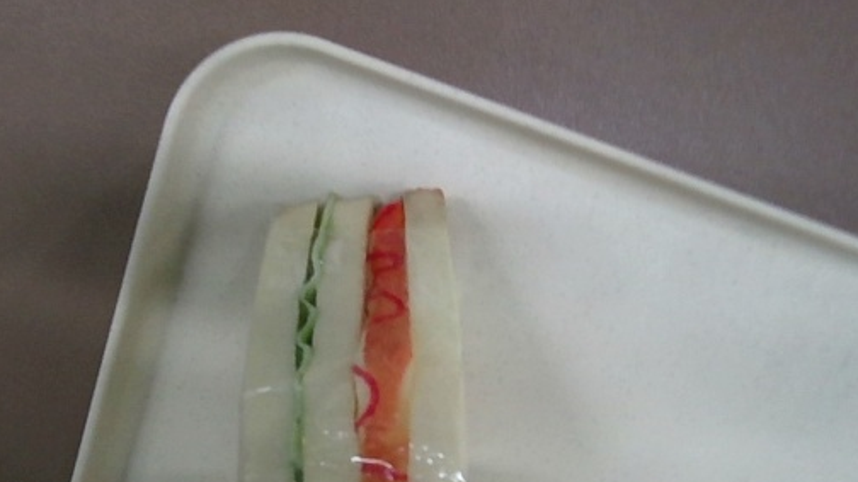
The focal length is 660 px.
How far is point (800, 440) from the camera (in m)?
0.201
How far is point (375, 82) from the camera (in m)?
0.185
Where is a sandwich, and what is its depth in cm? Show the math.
Position in the image: (353, 392)
Edges: (240, 443), (463, 443)
Span in the image = 463 − 240 = 223 px
Physical span ≈ 4.4 cm
Distance from the camera = focal length × physical span / span in the image = 660 × 4.4 / 223 = 13.0 cm
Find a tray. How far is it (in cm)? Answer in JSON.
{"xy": [702, 443], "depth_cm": 20.1}
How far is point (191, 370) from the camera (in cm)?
20.0
